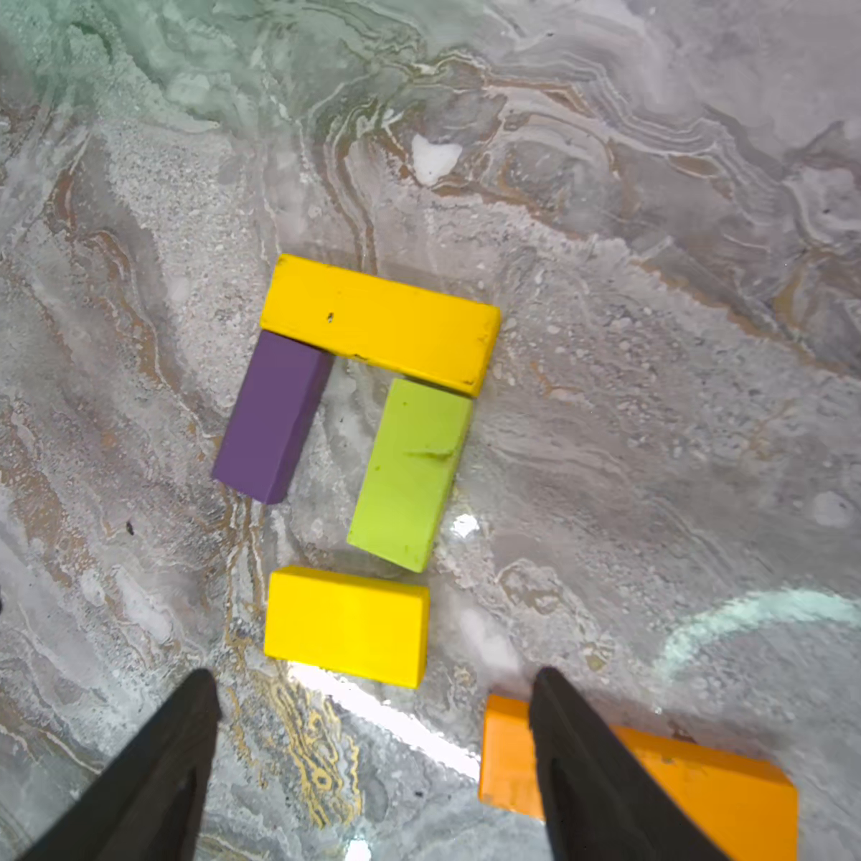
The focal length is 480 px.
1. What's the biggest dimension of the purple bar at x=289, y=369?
0.060 m
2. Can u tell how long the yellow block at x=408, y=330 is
0.090 m
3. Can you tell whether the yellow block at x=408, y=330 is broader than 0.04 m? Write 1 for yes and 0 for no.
0
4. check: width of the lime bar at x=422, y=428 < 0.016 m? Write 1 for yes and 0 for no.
0
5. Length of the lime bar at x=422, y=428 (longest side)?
0.059 m
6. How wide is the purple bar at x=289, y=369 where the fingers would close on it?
0.031 m
